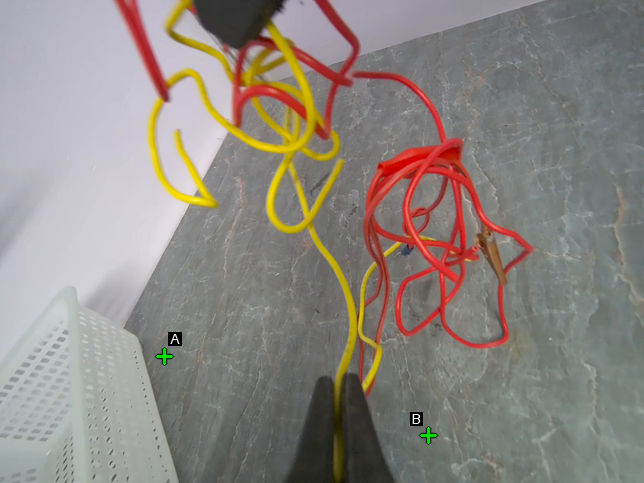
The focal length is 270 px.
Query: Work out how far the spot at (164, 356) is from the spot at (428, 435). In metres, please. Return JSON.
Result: {"estimate_m": 0.336}
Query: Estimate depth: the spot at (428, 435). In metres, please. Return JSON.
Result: {"estimate_m": 0.185}
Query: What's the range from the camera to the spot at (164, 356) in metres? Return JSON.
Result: {"estimate_m": 0.368}
